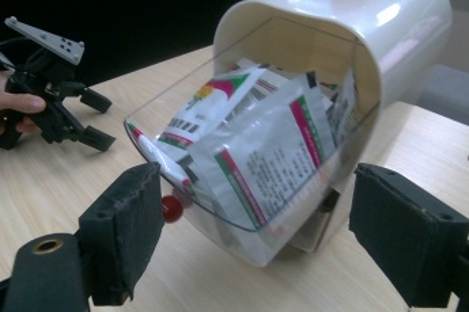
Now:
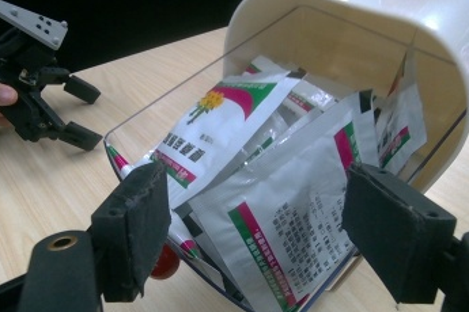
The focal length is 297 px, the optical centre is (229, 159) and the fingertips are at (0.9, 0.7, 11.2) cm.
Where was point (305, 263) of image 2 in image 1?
[274, 198]
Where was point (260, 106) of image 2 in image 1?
[238, 90]
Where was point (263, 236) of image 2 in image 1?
[239, 174]
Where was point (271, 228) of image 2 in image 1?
[245, 168]
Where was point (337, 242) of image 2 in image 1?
[299, 185]
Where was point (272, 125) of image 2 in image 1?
[248, 104]
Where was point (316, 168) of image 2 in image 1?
[277, 127]
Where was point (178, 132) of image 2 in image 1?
[179, 116]
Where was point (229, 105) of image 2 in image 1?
[216, 92]
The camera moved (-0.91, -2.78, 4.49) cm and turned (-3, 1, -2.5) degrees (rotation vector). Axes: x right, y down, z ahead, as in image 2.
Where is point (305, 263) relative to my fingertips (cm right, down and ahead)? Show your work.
Same point in image 1: (274, 198)
Lens distortion: small
Corrected for the turn = (274, 198) rotated by (3, -1, 2.5) degrees = (267, 184)
Shift in y = 184 - 263 = -79 px
Pixels from centre = 184 - 159 = 25 px
Depth = (focal length * move down - pixels from centre * move ahead) / shift = (297 * (-2.78) - 25 * 4.49) / (-79) = (-825.66 - 112.25) / (-79) = -937.91 / (-79) = 11.9 cm
Right of the camera = (x - centre x) * depth / focal length = (305 - 229) * 11.9 / 297 = 3.0 cm
Down from the camera = (y - centre y) * depth / focal length = (263 - 159) * 11.9 / 297 = 4.2 cm
Offset = (right, down, depth) - fingertips = (3.0, 4.2, 11.9) - (0.9, 0.7, 11.2) = (2.1, 3.5, 0.7) cm
Between the fingers? no
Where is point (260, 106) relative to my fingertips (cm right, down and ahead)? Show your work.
Same point in image 1: (238, 90)
Lens distortion: small
Corrected for the turn = (238, 90) rotated by (3, -1, 2.5) degrees = (236, 74)
Shift in y = 74 - 106 = -32 px
Pixels from centre = 74 - 159 = -85 px
Depth = (focal length * move down - pixels from centre * move ahead) / shift = (297 * (-2.78) - (-85) * 4.49) / (-32) = (-825.66 - (-381.65)) / (-32) = -444.01 / (-32) = 13.9 cm
Right of the camera = (x - centre x) * depth / focal length = (260 - 229) * 13.9 / 297 = 1.5 cm
Down from the camera = (y - centre y) * depth / focal length = (106 - 159) * 13.9 / 297 = -2.5 cm
Offset = (right, down, depth) - fingertips = (1.5, -2.5, 13.9) - (0.9, 0.7, 11.2) = (0.6, -3.2, 2.7) cm
Between the fingers? no
